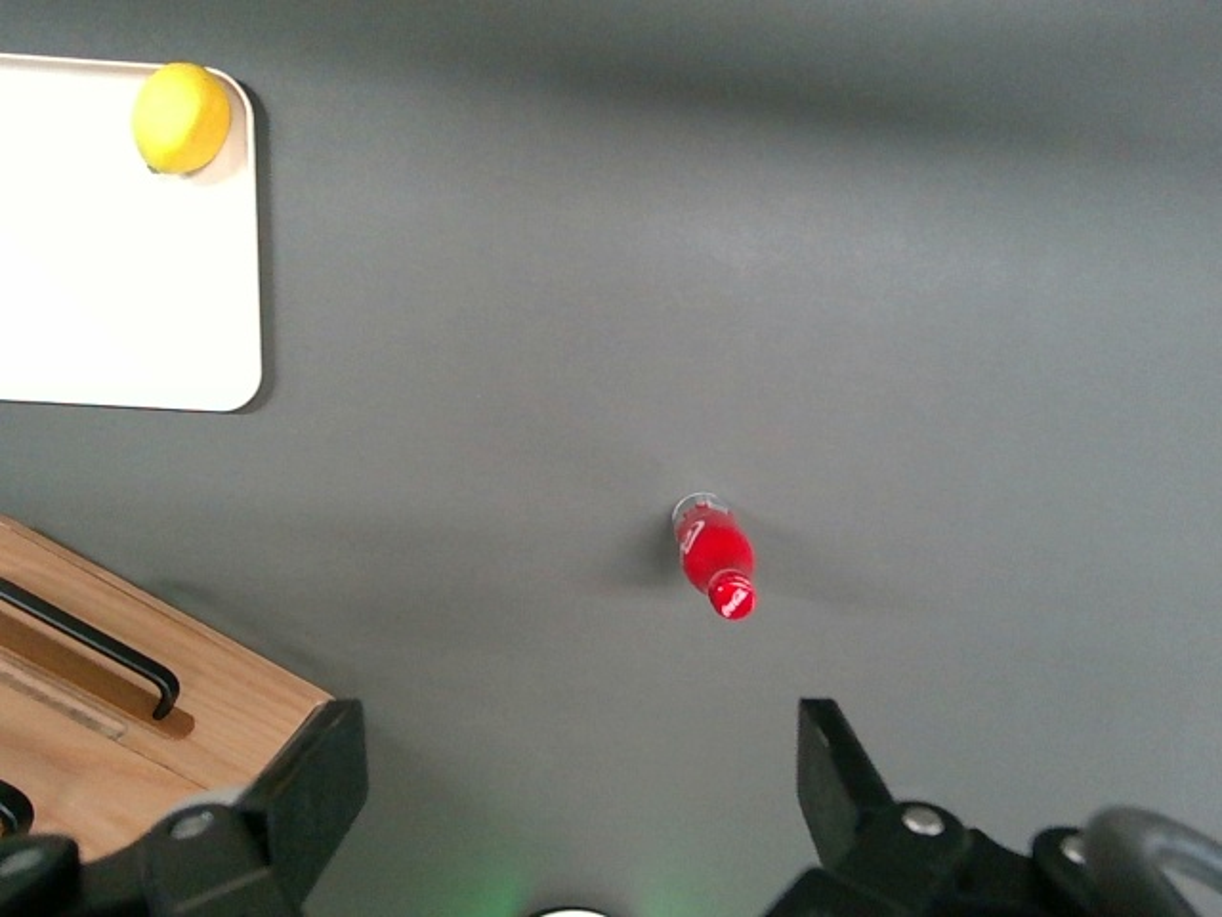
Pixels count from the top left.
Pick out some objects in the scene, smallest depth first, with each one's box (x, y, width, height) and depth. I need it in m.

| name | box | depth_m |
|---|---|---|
| red soda bottle | [672, 493, 84, 128] | 0.502 |
| yellow lemon | [132, 63, 99, 111] | 0.528 |
| wooden drawer box | [0, 516, 330, 344] | 0.528 |
| white tray | [0, 53, 262, 358] | 0.590 |

